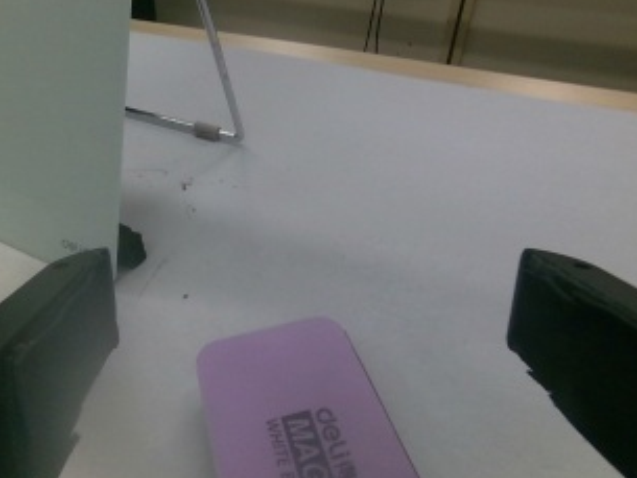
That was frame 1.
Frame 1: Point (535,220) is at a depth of 25.2 centimeters.
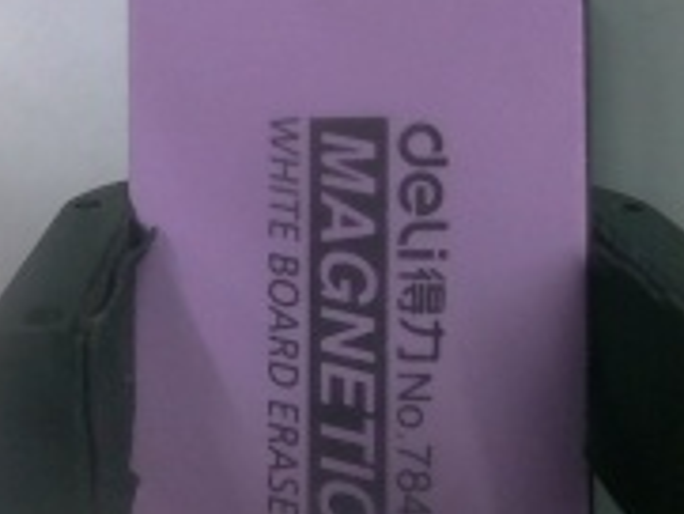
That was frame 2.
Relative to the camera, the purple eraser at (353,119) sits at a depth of 8.7 centimeters.
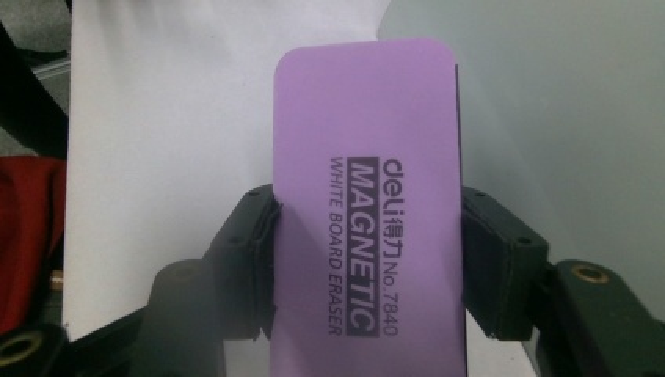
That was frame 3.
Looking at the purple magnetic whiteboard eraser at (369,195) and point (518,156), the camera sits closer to the purple magnetic whiteboard eraser at (369,195).
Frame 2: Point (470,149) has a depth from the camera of 8.7 centimeters.
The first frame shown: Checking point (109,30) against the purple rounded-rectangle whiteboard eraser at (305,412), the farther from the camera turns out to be point (109,30).
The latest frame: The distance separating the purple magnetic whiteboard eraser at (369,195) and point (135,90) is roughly 18.9 centimeters.
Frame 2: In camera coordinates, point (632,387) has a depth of 8.2 centimeters.
